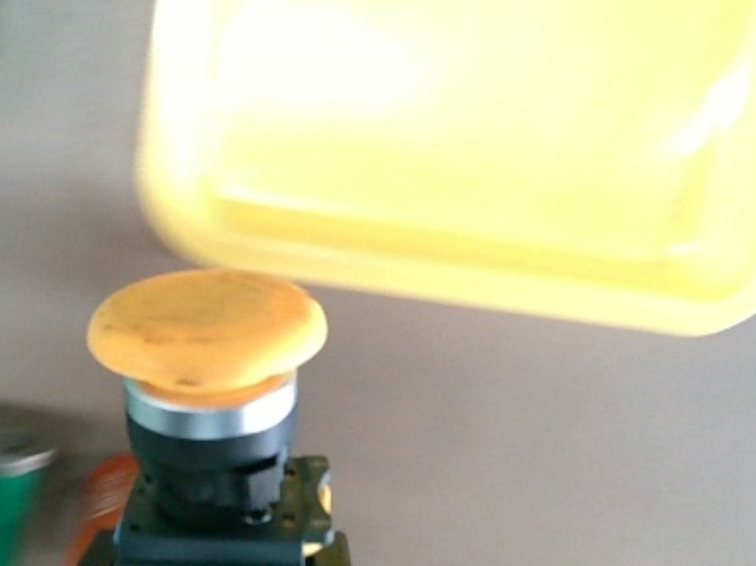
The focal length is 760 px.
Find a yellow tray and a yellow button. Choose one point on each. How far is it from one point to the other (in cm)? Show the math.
Yellow tray: pixel (531, 71), depth ≈ 30.6 cm
Yellow button: pixel (210, 335), depth ≈ 12.7 cm
Gap in the image plane ≈ 15.2 cm
Depth gap = 30.6 − 12.7 = 17.9 cm
Straight-line distance = √(gap in the image plane² + depth gap²) = √(15.2² + 17.9²) = 23.5 cm
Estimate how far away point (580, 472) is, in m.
0.353
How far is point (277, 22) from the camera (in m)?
0.290
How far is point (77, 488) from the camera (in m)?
0.325
